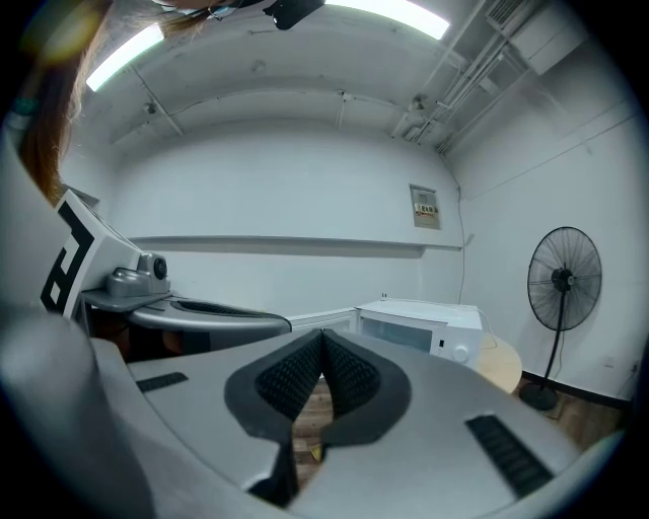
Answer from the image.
More than 0.78 metres between the camera and the microwave at (x=420, y=322)? Reply YES or NO.
Answer:
NO
Tell me if the spot at pixel (x=281, y=222) is nearer to the camera than 3 metres. Reply YES or NO.
Answer:
YES
How far from the microwave at (x=420, y=322) is the spot at pixel (x=221, y=187)?
Answer:
1.90 metres
